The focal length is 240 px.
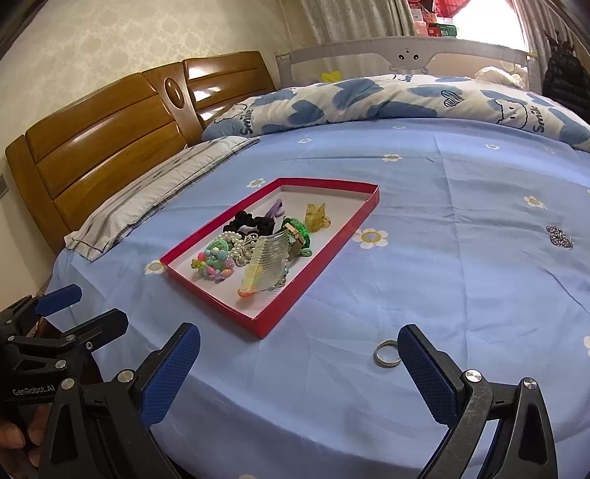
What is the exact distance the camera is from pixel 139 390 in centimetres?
5.5

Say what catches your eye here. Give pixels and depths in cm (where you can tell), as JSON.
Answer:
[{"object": "blue bedsheet", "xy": [467, 281], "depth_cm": 19.8}, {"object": "metal ring", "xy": [387, 353]}]

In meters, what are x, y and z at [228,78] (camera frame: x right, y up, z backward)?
(-0.423, 1.040, -1.257)

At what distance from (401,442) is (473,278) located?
0.179 metres

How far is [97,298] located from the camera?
1.026 feet

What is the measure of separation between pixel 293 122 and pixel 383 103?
375 millimetres

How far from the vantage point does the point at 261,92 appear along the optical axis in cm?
151.7

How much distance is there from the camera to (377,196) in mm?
360

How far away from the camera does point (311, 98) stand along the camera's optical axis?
0.883m

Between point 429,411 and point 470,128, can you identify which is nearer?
point 429,411

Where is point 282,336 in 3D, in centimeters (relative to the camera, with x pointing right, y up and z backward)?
(-1.1, -8.6, -20.2)

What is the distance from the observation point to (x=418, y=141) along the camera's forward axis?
0.560m

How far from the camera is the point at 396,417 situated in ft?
0.388

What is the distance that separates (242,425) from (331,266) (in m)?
0.187

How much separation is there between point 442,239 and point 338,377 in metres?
0.210

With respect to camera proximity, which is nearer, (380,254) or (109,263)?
(380,254)

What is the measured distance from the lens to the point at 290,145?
0.752 m

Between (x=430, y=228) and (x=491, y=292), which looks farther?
(x=430, y=228)
